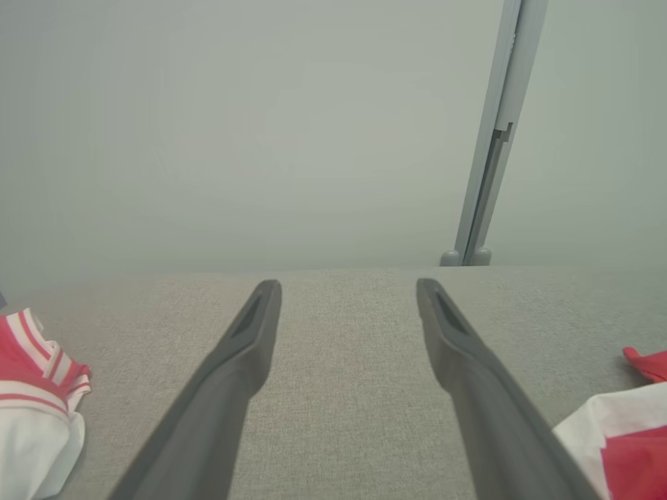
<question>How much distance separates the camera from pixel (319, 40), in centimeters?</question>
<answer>54.3 cm.</answer>
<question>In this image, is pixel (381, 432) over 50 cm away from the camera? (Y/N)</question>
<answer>N.</answer>
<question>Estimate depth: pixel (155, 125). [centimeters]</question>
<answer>58.1 cm.</answer>
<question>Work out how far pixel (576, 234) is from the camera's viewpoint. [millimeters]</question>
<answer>731 mm.</answer>
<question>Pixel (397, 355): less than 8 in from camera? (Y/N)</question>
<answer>N.</answer>
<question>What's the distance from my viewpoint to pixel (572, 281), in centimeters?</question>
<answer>39.8 cm.</answer>
